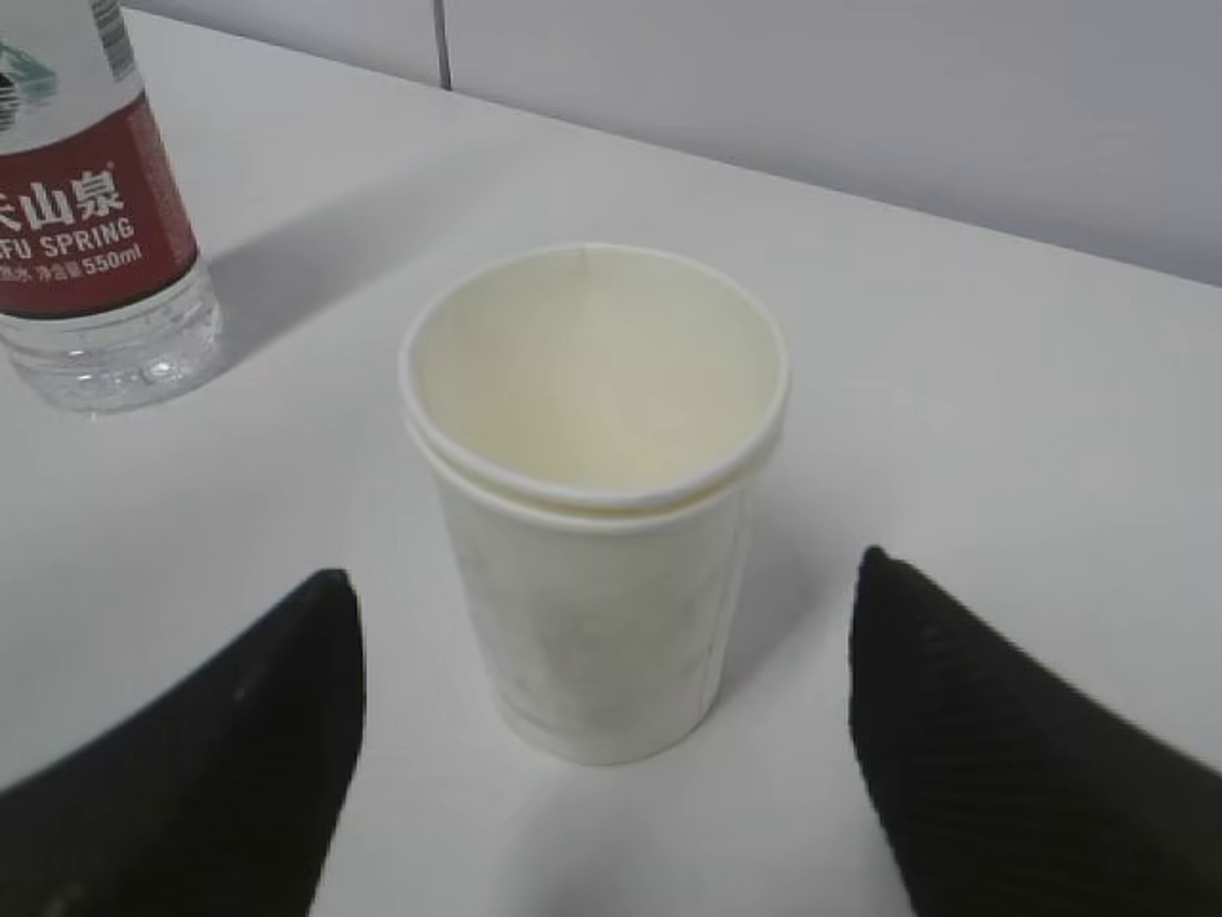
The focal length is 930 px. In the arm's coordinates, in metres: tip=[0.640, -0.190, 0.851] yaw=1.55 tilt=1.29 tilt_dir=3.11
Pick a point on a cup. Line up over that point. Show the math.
Cup: pixel (596, 390)
Spot straight below the gripper: (593, 898)
Offset right in the image ~ 0.001 m
Offset up in the image ~ 0.094 m
Image right, in the arm's axes = (cos(yaw), sin(yaw)) = (cos(1.55), sin(1.55)) = (0.021, 1.000)
Image up, in the arm's axes = (-sin(yaw), cos(yaw)) = (-1.000, 0.021)
Move = offset right * image right + offset up * image up = 0.001 * (0.021, 1.000) + 0.094 * (-1.000, 0.021) = (-0.094, 0.003) m
New position = tip + move = (0.640, -0.190) + (-0.094, 0.003) = (0.546, -0.187) m
Length of the move = sqrt((-0.094)**2 + 0.003**2) = 0.094 m
Lined up to begin with (within 0.02 m)? 0.094 >= 0.02, so no
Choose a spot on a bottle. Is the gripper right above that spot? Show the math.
Bottle: pixel (107, 304)
Spot straight below the gripper: (593, 898)
Offset right in the image ~ -0.138 m
Offset up in the image ~ 0.159 m
Image right, in the arm's axes = (cos(yaw), sin(yaw)) = (cos(1.55), sin(1.55)) = (0.021, 1.000)
Image up, in the arm's axes = (-sin(yaw), cos(yaw)) = (-1.000, 0.021)
Move = offset right * image right + offset up * image up = -0.138 * (0.021, 1.000) + 0.159 * (-1.000, 0.021) = (-0.162, -0.135) m
New position = tip + move = (0.640, -0.190) + (-0.162, -0.135) = (0.478, -0.325) m
Length of the move = sqrt((-0.162)**2 + (-0.135)**2) = 0.211 m
Lined up (within 0.02 m)? 0.211 >= 0.02, so no
